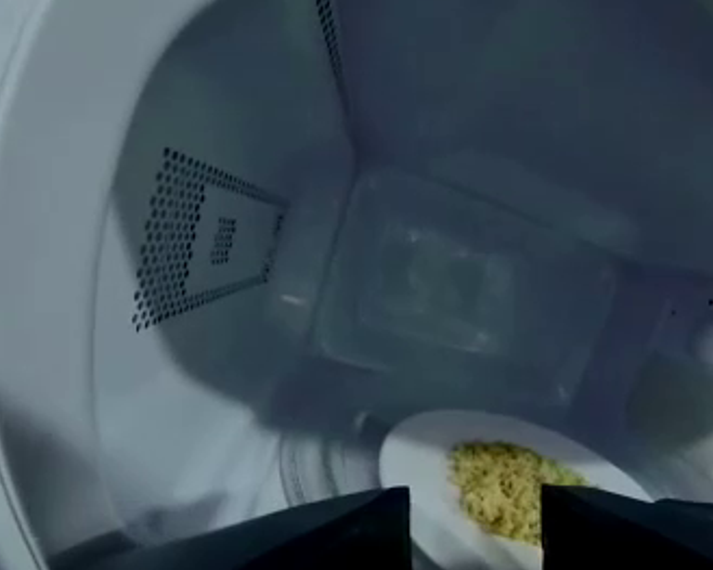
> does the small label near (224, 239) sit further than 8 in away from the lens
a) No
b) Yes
a
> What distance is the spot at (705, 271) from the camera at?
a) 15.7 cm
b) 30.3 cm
a
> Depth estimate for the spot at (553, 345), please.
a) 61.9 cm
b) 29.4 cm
b
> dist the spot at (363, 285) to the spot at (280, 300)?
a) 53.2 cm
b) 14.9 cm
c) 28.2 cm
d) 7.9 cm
d
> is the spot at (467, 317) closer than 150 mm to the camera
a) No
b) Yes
a
